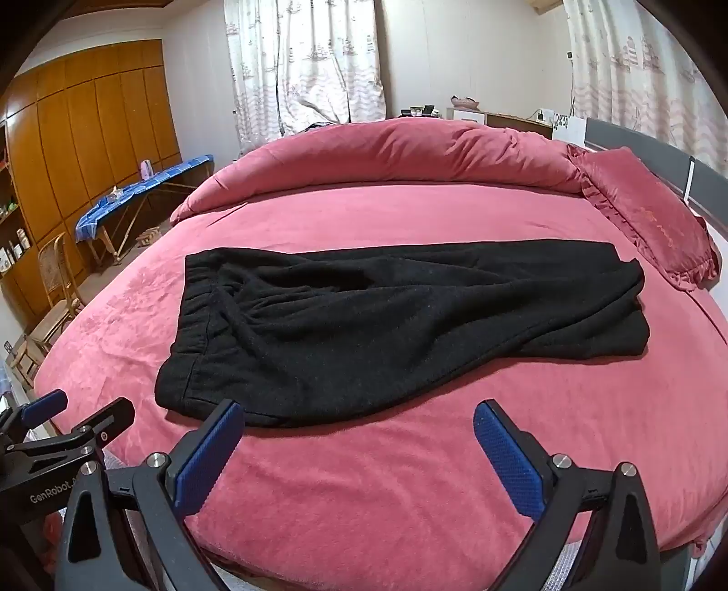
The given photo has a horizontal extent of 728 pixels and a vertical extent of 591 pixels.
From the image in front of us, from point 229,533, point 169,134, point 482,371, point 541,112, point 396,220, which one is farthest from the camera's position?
point 169,134

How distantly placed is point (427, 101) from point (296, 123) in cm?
124.6

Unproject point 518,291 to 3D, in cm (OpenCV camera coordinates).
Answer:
(21.2, -3.5, 33.6)

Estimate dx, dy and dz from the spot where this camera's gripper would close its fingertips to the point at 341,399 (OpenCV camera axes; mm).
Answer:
(-21, 47, 149)

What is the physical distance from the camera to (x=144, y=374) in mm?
347

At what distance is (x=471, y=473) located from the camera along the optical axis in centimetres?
22.7

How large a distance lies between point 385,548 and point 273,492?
0.382 feet

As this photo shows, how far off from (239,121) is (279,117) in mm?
516

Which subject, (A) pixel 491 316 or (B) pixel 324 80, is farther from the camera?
(B) pixel 324 80

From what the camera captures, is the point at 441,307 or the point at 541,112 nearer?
the point at 441,307

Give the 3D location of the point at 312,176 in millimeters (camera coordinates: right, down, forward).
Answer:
(-165, -486, 873)

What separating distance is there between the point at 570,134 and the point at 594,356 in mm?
1906

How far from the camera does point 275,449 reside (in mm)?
256

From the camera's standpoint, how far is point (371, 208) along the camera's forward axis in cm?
72.2

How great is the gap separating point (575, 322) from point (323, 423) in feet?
1.168

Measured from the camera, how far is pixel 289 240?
617mm

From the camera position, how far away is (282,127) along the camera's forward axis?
2.207 metres

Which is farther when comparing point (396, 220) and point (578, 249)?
point (396, 220)

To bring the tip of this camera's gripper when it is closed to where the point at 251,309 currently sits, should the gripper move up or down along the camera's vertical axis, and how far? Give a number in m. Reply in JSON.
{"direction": "up", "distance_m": 0.047}

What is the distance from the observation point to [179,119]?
7.289ft

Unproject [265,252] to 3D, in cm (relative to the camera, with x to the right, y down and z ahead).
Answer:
(-16.9, -11.4, 46.9)

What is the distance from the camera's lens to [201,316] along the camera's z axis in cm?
38.2

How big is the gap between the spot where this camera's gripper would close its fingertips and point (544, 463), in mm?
86

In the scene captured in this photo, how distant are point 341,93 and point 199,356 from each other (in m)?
2.629

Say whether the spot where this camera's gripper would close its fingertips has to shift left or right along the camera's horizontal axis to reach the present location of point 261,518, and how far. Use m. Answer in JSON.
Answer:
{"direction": "left", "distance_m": 0.094}

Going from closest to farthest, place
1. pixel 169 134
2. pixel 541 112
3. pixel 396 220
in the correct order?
pixel 396 220 < pixel 541 112 < pixel 169 134

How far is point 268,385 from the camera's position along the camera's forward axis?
293 mm
